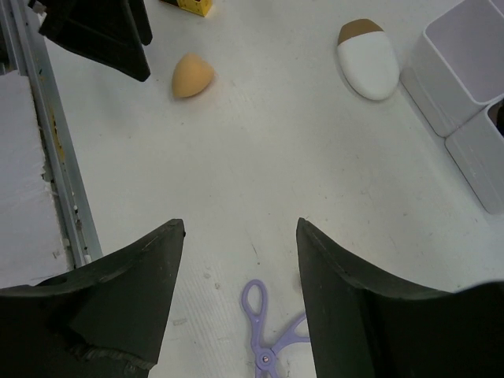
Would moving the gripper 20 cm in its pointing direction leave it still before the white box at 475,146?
No.
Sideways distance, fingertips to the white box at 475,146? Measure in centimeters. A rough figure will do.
21 cm right.
